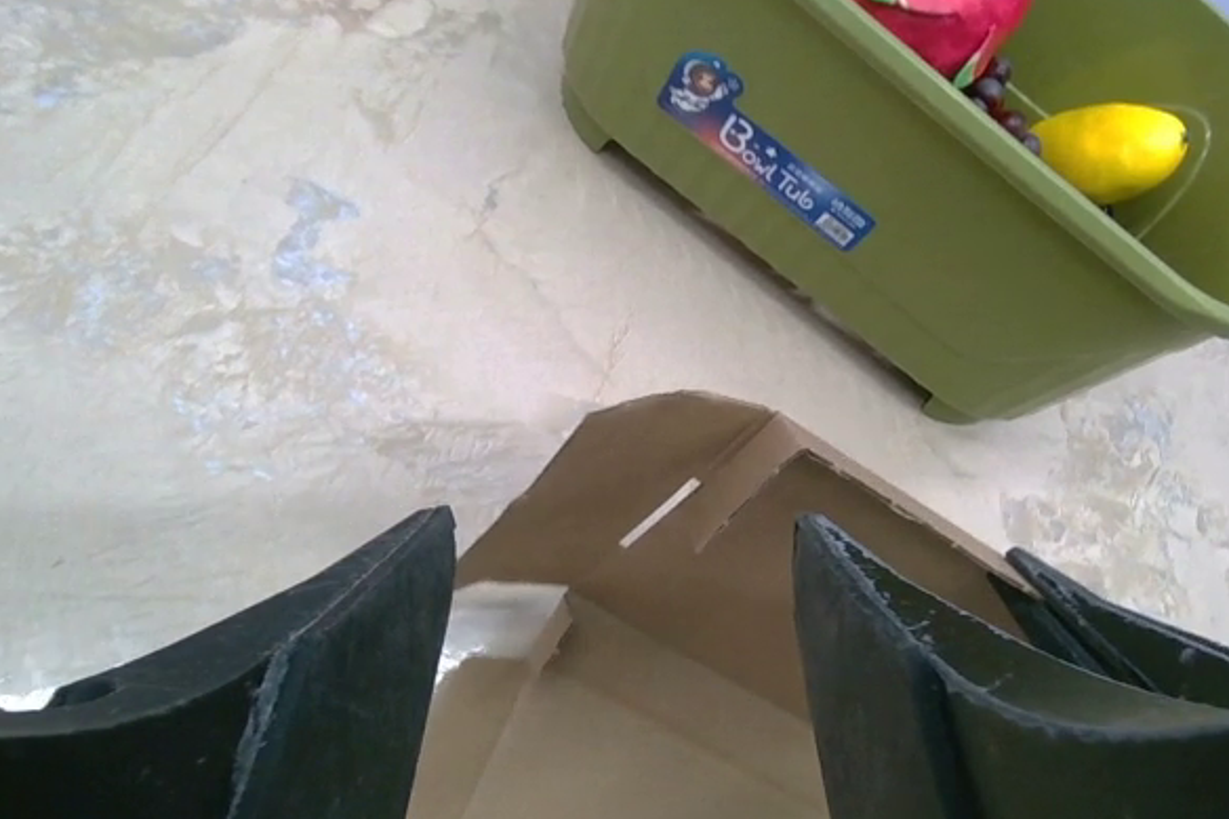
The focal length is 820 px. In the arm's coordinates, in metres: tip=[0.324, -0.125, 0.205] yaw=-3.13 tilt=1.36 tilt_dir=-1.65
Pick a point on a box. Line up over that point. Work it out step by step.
Box: at (617, 746)
Going straight down, the gripper lands at: (436, 692)
Gap right in the image ≈ 0.074 m
Gap up in the image ≈ -0.016 m
Image right, in the arm's axes = (cos(yaw), sin(yaw)) = (cos(-3.13), sin(-3.13)) = (-1.000, -0.012)
Image up, in the arm's axes = (-sin(yaw), cos(yaw)) = (0.012, -1.000)
Move = gap right × image right + gap up × image up = 0.074 × (-1.000, -0.012) + (-0.016) × (0.012, -1.000) = (-0.074, 0.015) m
Target = tip + move = (0.324, -0.125) + (-0.074, 0.015) = (0.250, -0.110) m
Length of the move = √((-0.074)² + 0.015²) = 0.076 m
Lined up before the move (within 0.02 m)? 0.076 ≥ 0.02, so no
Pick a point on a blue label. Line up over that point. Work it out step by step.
Blue label: at (701, 93)
Going straight down, the gripper lands at: (436, 692)
Gap right in the image ≈ 0.073 m
Gap up in the image ≈ 0.254 m
Image right, in the arm's axes = (cos(yaw), sin(yaw)) = (cos(-3.13), sin(-3.13)) = (-1.000, -0.012)
Image up, in the arm's axes = (-sin(yaw), cos(yaw)) = (0.012, -1.000)
Move = gap right × image right + gap up × image up = 0.073 × (-1.000, -0.012) + 0.254 × (0.012, -1.000) = (-0.070, -0.255) m
Target = tip + move = (0.324, -0.125) + (-0.070, -0.255) = (0.254, -0.380) m
Length of the move = √((-0.070)² + (-0.255)²) = 0.264 m
Lined up before the move (within 0.02 m)? 0.264 ≥ 0.02, so no
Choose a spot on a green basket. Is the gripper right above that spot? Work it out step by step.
Green basket: at (969, 264)
Going straight down, the gripper lands at: (436, 692)
Gap right in the image ≈ 0.198 m
Gap up in the image ≈ 0.182 m
Image right, in the arm's axes = (cos(yaw), sin(yaw)) = (cos(-3.13), sin(-3.13)) = (-1.000, -0.012)
Image up, in the arm's axes = (-sin(yaw), cos(yaw)) = (0.012, -1.000)
Move = gap right × image right + gap up × image up = 0.198 × (-1.000, -0.012) + 0.182 × (0.012, -1.000) = (-0.196, -0.184) m
Target = tip + move = (0.324, -0.125) + (-0.196, -0.184) = (0.128, -0.309) m
Length of the move = √((-0.196)² + (-0.184)²) = 0.269 m
Lined up (within 0.02 m)? 0.269 ≥ 0.02, so no
